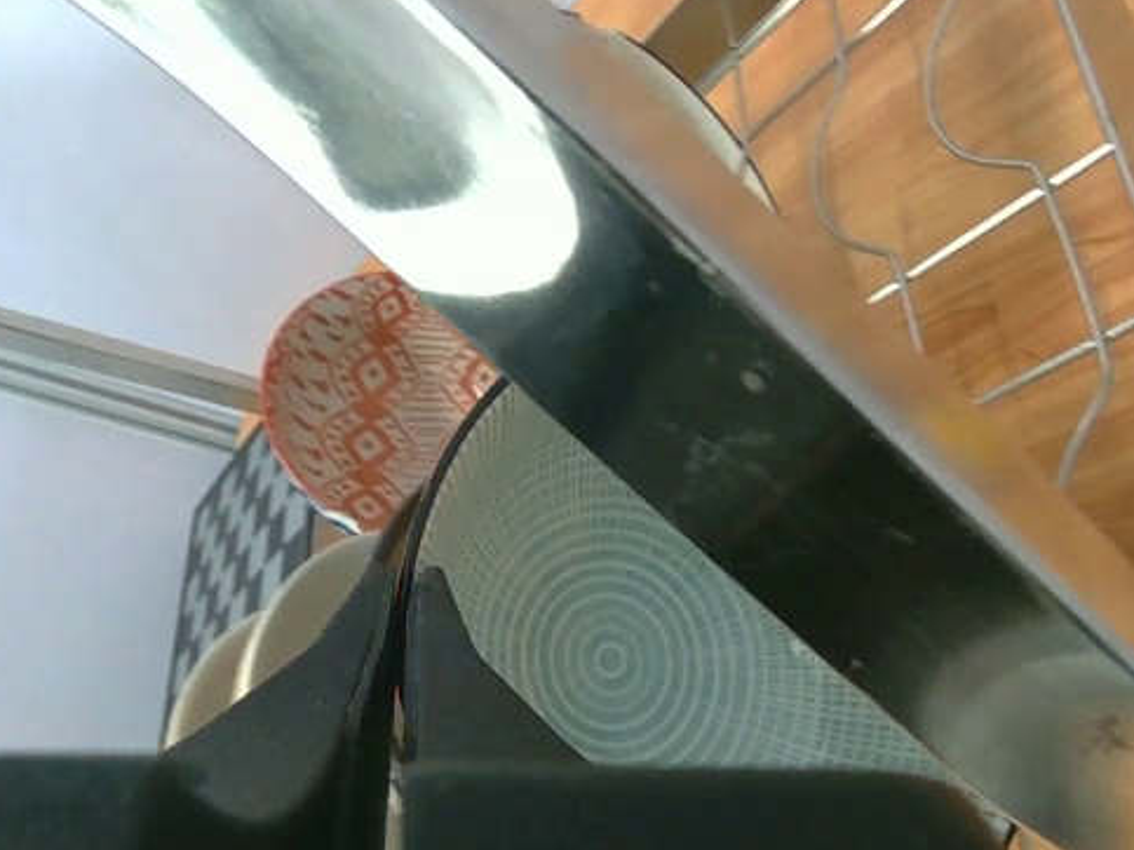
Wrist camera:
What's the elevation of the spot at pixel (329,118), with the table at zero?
0.216 m.

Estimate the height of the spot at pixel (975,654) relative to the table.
0.165 m.

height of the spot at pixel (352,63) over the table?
0.217 m.

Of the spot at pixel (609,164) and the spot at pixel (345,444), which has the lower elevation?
The spot at pixel (345,444).

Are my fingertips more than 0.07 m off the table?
Yep.

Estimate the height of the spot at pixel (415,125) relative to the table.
0.212 m.

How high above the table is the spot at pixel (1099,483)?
0.000 m.

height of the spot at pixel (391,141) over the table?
0.213 m.

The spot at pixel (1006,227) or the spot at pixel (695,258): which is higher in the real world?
The spot at pixel (695,258).

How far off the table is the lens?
0.231 m.

